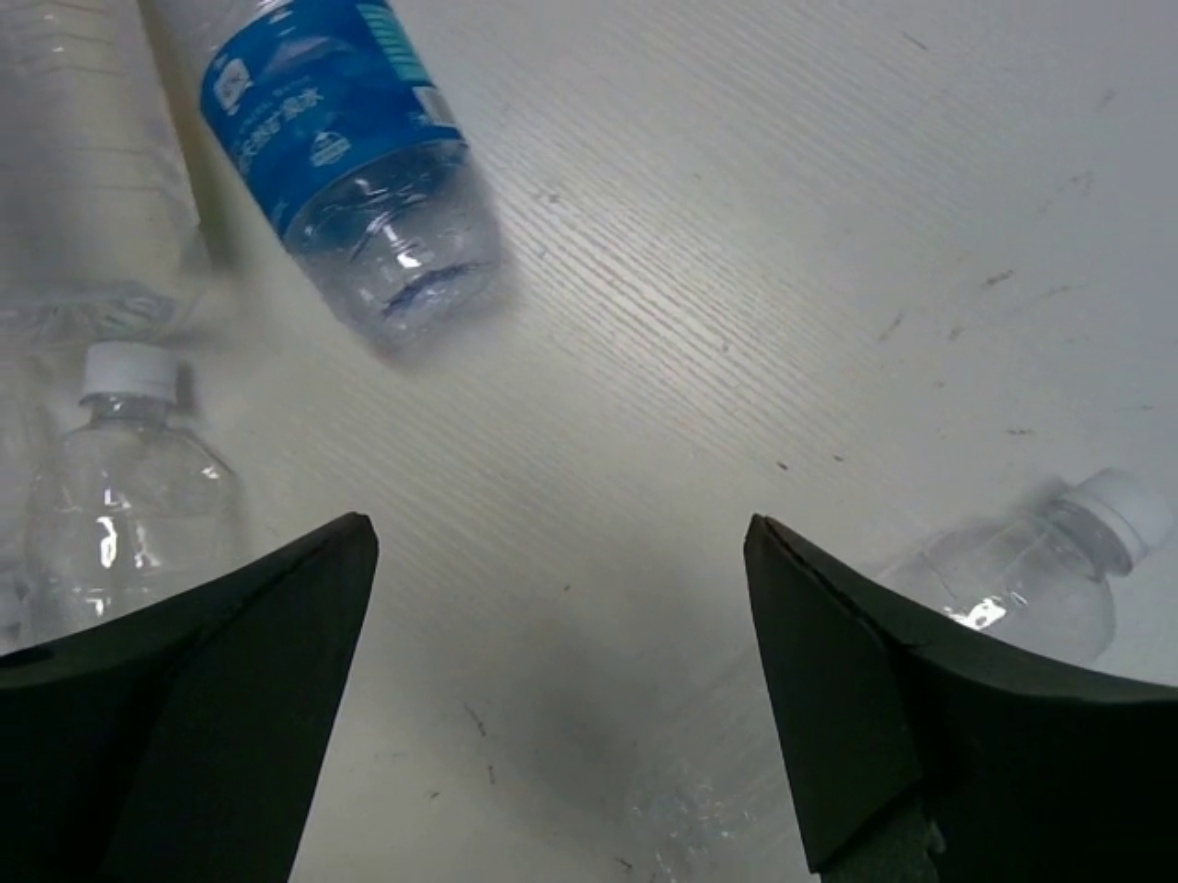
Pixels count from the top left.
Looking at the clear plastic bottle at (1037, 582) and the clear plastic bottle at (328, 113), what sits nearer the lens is the clear plastic bottle at (328, 113).
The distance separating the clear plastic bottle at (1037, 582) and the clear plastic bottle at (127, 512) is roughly fourteen inches.
